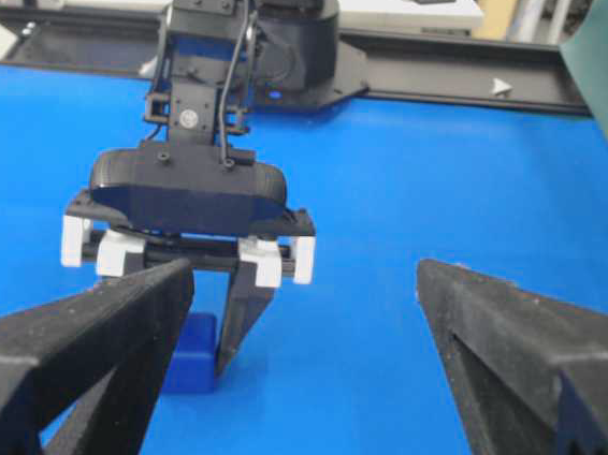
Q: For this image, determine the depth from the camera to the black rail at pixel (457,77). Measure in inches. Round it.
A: 33 in.
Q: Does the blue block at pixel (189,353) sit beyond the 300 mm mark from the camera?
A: Yes.
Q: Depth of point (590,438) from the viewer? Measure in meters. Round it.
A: 0.08 m.
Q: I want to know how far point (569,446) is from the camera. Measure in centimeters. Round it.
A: 8 cm.
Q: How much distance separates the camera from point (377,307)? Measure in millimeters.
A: 530 mm.
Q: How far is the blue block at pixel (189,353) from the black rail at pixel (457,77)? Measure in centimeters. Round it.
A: 56 cm.
